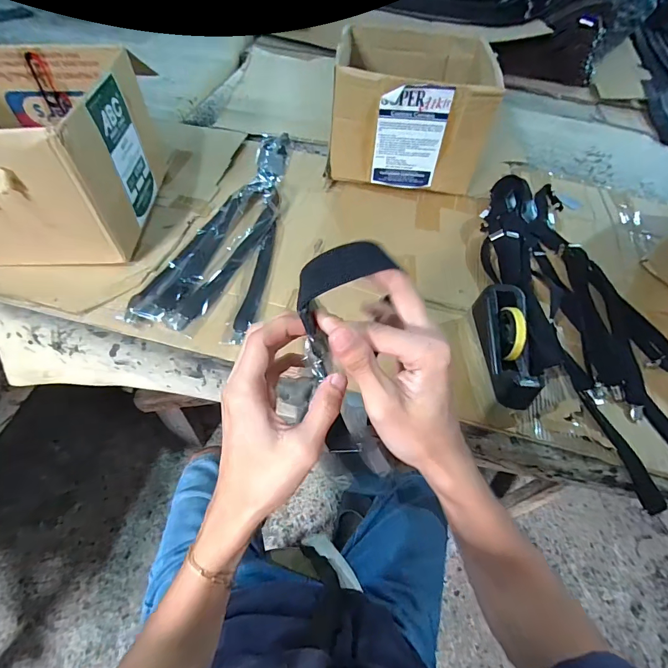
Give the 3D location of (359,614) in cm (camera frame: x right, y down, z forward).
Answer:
(3.2, 34.4, 46.3)

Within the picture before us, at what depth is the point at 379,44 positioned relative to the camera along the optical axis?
0.966m

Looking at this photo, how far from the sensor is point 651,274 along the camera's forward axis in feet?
2.598

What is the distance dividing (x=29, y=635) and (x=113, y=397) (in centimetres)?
63.5

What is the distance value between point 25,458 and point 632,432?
1.637m

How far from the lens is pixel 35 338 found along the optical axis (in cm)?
64.0

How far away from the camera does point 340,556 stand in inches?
23.88

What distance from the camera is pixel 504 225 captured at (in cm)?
82.2

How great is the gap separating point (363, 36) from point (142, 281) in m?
0.830

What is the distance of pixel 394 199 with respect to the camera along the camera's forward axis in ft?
2.924

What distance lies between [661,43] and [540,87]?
1.785 feet

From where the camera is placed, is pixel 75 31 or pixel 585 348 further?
pixel 75 31

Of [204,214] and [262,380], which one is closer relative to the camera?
[262,380]

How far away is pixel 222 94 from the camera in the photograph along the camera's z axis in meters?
1.179

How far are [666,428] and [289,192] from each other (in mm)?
852

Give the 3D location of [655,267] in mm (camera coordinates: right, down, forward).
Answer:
(668, -138, 786)

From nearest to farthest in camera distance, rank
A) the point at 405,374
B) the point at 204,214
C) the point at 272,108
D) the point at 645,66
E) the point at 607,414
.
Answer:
the point at 405,374
the point at 607,414
the point at 204,214
the point at 272,108
the point at 645,66

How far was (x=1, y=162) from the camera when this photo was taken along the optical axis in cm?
53.8

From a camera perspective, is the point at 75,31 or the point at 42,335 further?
the point at 75,31

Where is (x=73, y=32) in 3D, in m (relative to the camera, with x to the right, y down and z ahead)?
(-0.945, -1.092, 1.372)

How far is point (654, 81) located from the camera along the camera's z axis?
130.9cm

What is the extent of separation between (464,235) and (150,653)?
82.8 centimetres

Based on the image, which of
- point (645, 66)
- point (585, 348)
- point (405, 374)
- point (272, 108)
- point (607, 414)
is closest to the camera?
point (405, 374)
